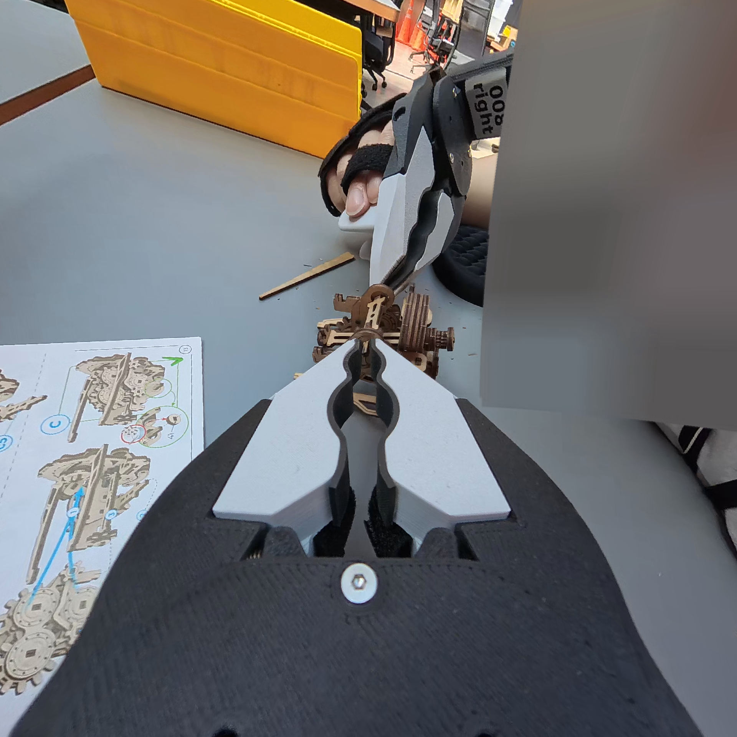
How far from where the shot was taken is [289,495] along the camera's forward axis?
0.223 feet

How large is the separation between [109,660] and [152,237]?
26.3 cm

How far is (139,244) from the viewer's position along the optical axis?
0.727 ft

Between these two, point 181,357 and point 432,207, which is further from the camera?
point 432,207

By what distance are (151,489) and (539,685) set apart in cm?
15.3

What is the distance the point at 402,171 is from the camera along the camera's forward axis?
0.17 m

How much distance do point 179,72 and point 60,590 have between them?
45.7 cm

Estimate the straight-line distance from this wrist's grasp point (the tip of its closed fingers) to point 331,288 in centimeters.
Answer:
11.7

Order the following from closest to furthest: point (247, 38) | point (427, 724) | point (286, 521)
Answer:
point (427, 724) → point (286, 521) → point (247, 38)

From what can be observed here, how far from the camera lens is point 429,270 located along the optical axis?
314 mm

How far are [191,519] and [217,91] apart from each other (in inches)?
17.84

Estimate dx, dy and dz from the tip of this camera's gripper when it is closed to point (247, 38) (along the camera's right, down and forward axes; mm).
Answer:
(-118, -309, 150)

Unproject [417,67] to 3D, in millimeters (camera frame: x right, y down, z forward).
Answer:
(727, -4469, 4594)

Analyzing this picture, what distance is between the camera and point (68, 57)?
0.36m

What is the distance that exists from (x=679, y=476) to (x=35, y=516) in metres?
0.39

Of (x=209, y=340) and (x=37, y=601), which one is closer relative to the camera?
(x=37, y=601)

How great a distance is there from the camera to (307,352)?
20.8 cm

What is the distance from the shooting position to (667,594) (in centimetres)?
17.9

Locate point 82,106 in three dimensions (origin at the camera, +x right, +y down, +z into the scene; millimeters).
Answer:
(-285, -261, 308)

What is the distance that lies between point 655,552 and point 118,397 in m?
0.32

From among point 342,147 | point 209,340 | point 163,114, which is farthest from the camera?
point 163,114

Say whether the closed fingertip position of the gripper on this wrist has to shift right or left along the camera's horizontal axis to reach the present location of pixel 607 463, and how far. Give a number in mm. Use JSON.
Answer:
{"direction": "right", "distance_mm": 175}

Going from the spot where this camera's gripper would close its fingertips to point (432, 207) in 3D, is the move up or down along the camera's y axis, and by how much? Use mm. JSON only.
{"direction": "up", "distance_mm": 92}

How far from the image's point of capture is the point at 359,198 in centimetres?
19.7

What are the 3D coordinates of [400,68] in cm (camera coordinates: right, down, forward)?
(45.7, -432.4, 446.2)

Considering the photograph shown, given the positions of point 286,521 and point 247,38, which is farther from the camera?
point 247,38

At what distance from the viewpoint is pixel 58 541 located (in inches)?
4.64
